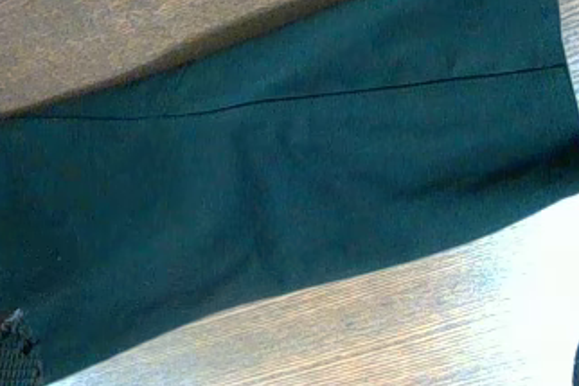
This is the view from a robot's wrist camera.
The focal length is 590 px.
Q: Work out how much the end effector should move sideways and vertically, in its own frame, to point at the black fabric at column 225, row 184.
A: left: 0.043 meters and down: 0.082 meters
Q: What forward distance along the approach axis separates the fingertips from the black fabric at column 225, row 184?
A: 0.195 meters
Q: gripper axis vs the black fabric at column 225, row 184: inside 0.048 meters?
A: no
